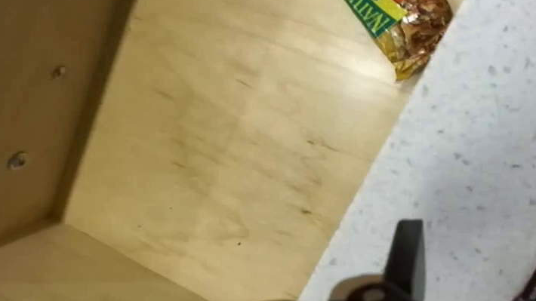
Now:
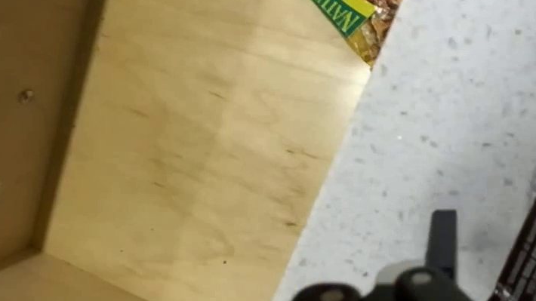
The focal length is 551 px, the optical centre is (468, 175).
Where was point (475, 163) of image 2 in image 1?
[503, 182]
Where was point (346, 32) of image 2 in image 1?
[375, 33]
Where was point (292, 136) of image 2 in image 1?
[313, 128]
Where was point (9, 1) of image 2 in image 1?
out of view
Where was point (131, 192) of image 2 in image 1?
[152, 170]
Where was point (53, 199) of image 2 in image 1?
[75, 172]
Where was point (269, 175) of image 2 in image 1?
[288, 163]
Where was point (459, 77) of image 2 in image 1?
[495, 102]
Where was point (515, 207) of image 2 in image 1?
out of view
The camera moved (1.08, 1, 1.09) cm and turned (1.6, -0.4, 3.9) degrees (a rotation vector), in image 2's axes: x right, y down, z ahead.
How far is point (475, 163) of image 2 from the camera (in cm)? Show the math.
Match in image 1: (503, 182)
Lens distortion: small
Without the rotation = (503, 182) rotated by (-1.6, 0.4, -3.9) degrees = (508, 195)
Parallax in x = 508 − 475 = 33 px
Pixels from centre = 508 − 468 = 40 px
Depth = (focal length × move right − pixels from centre × move ahead) / parallax = (551 × 1.08 − 40 × 1.09) / 33 = (595.08 − 43.6) / 33 = 551.48 / 33 = 16.7 cm
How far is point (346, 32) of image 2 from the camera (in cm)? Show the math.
Match in image 1: (375, 33)
Lens distortion: small
Without the rotation = (375, 33) rotated by (-1.6, 0.4, -3.9) degrees = (371, 56)
Parallax in x = 371 − 346 = 25 px
Pixels from centre = 371 − 468 = -97 px
Depth = (focal length × move right − pixels from centre × move ahead) / parallax = (551 × 1.08 − (-97) × 1.09) / 25 = (595.08 − (-105.73)) / 25 = 700.81 / 25 = 28.0 cm
